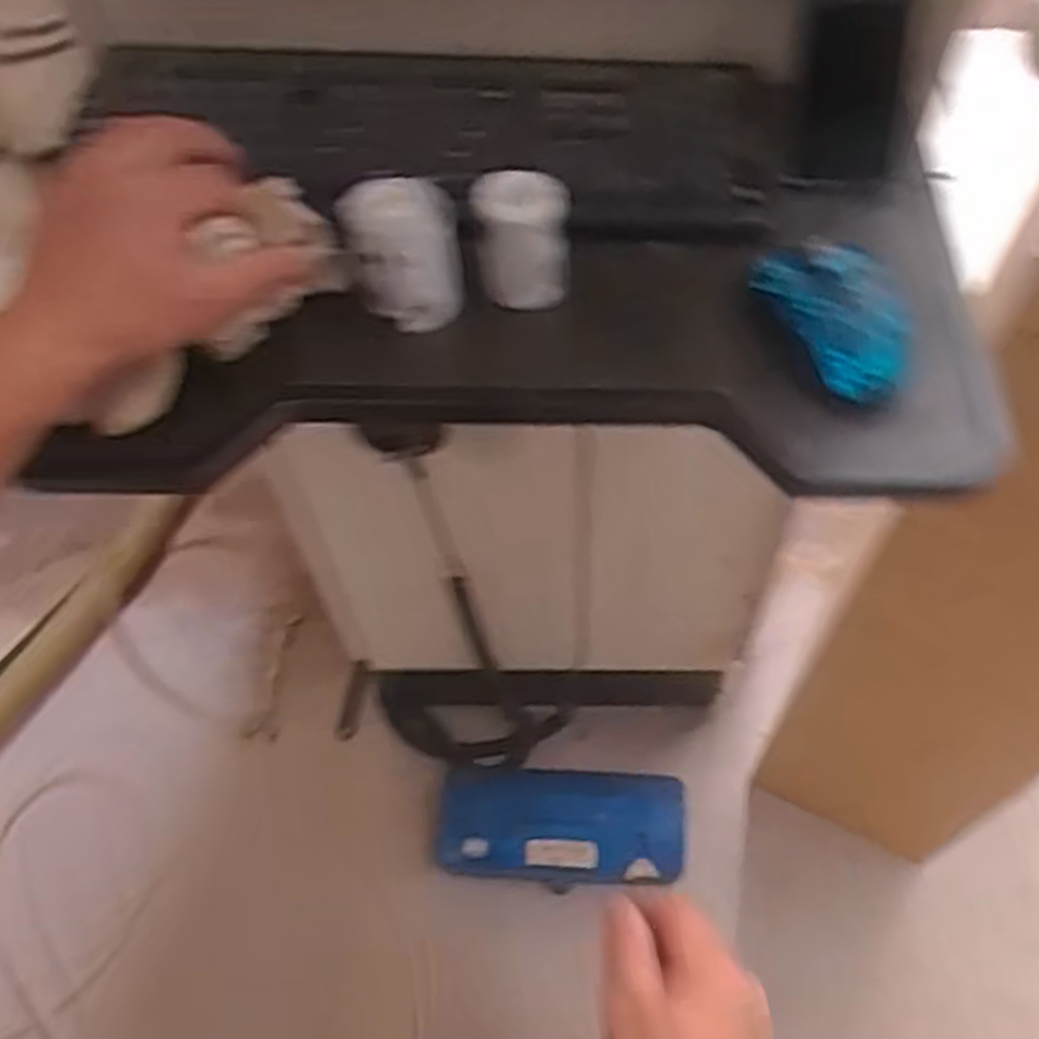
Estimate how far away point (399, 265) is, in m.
0.54
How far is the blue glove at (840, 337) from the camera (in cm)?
56.3
